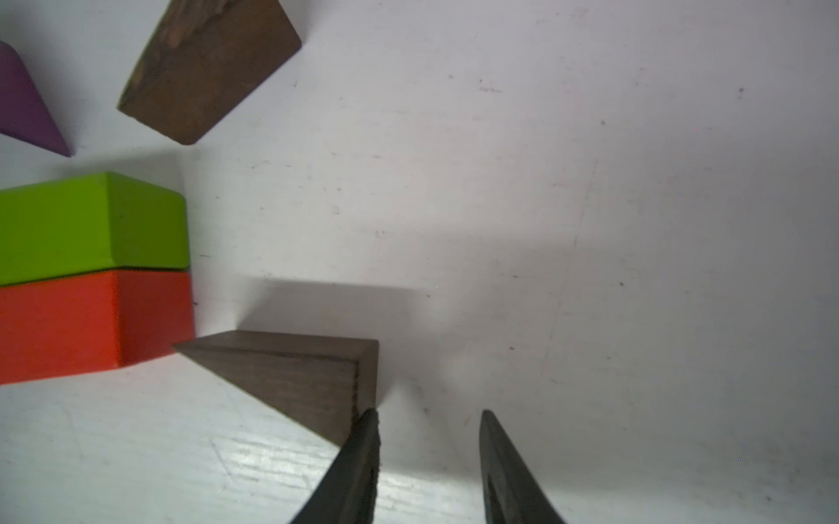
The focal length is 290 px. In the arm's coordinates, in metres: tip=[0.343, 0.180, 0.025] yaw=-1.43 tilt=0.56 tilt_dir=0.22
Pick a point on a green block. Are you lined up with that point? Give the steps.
Green block: at (103, 221)
Going straight down, the gripper lands at: (425, 404)
Gap right in the image ≈ -0.102 m
Gap up in the image ≈ 0.062 m
Image right, in the arm's axes = (cos(yaw), sin(yaw)) = (cos(-1.43), sin(-1.43)) = (0.140, -0.990)
Image up, in the arm's axes = (-sin(yaw), cos(yaw)) = (0.990, 0.140)
Move = gap right × image right + gap up × image up = -0.102 × (0.140, -0.990) + 0.062 × (0.990, 0.140) = (0.047, 0.110) m
New position = tip + move = (0.343, 0.180) + (0.047, 0.110) = (0.390, 0.290) m
Length of the move = √(0.047² + 0.110²) = 0.120 m
Lined up (within 0.02 m)? 0.120 ≥ 0.02, so no
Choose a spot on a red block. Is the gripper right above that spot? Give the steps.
Red block: at (103, 321)
Going straight down, the gripper lands at: (425, 404)
Gap right in the image ≈ -0.100 m
Gap up in the image ≈ 0.032 m
Image right, in the arm's axes = (cos(yaw), sin(yaw)) = (cos(-1.43), sin(-1.43)) = (0.140, -0.990)
Image up, in the arm's axes = (-sin(yaw), cos(yaw)) = (0.990, 0.140)
Move = gap right × image right + gap up × image up = -0.100 × (0.140, -0.990) + 0.032 × (0.990, 0.140) = (0.018, 0.103) m
New position = tip + move = (0.343, 0.180) + (0.018, 0.103) = (0.361, 0.283) m
Length of the move = √(0.018² + 0.103²) = 0.105 m
Lined up (within 0.02 m)? 0.105 ≥ 0.02, so no
